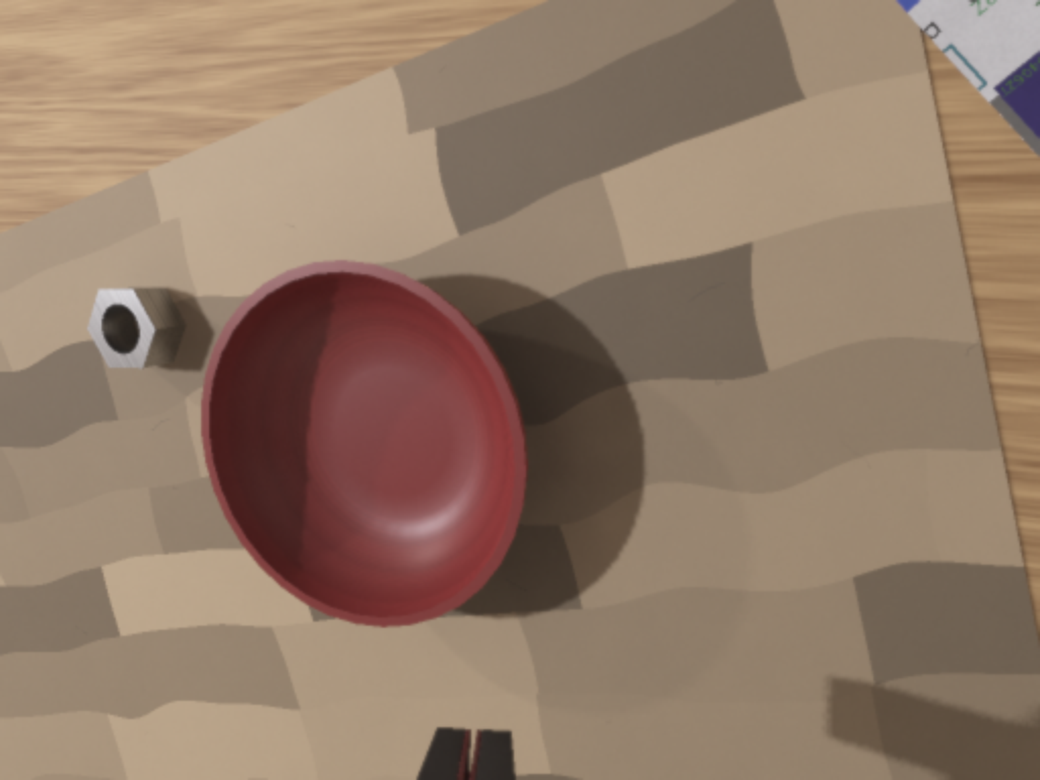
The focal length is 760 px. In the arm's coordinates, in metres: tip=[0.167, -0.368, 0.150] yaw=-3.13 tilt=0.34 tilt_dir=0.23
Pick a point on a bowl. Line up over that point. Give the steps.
Bowl: pixel (364, 443)
Where the gripper would land: (579, 602)
Gap right in the picture ≈ -0.070 m
Gap up in the picture ≈ 0.040 m
Picture right, in the arm's axes = (cos(yaw), sin(yaw)) = (cos(-3.13), sin(-3.13)) = (-1.000, -0.012)
Picture up, in the arm's axes = (-sin(yaw), cos(yaw)) = (0.012, -1.000)
Move = gap right * picture right + gap up * picture up = -0.070 * (-1.000, -0.012) + 0.040 * (0.012, -1.000) = (0.070, -0.039) m
Goal = tip + move = (0.167, -0.368) + (0.070, -0.039) = (0.237, -0.407) m
Distance to move = sqrt(0.070^2 + (-0.039)^2) = 0.080 m
Already lined up (within 0.02 m)? 0.080 >= 0.02, so no
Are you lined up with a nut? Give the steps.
Nut: pixel (124, 334)
Where the gripper would land: (579, 602)
Gap right in the picture ≈ -0.163 m
Gap up in the picture ≈ 0.067 m
Picture right, in the arm's axes = (cos(yaw), sin(yaw)) = (cos(-3.13), sin(-3.13)) = (-1.000, -0.012)
Picture up, in the arm's axes = (-sin(yaw), cos(yaw)) = (0.012, -1.000)
Move = gap right * picture right + gap up * picture up = -0.163 * (-1.000, -0.012) + 0.067 * (0.012, -1.000) = (0.164, -0.065) m
Goal = tip + move = (0.167, -0.368) + (0.164, -0.065) = (0.331, -0.433) m
Distance to move = sqrt(0.164^2 + (-0.065)^2) = 0.176 m
Lined up (within 0.02 m)? 0.176 >= 0.02, so no
